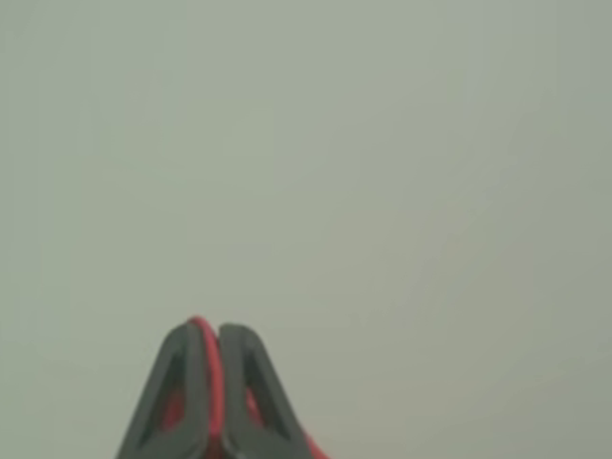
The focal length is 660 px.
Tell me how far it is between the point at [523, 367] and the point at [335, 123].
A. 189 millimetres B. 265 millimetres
B. 265 millimetres

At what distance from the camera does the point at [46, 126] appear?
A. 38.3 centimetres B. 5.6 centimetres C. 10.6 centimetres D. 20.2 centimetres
A. 38.3 centimetres

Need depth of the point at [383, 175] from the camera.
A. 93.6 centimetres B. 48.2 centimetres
B. 48.2 centimetres

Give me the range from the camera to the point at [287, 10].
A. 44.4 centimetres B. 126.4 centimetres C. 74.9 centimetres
A. 44.4 centimetres

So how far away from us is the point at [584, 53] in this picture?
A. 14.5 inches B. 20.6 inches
B. 20.6 inches

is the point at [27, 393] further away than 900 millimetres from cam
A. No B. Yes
A. No

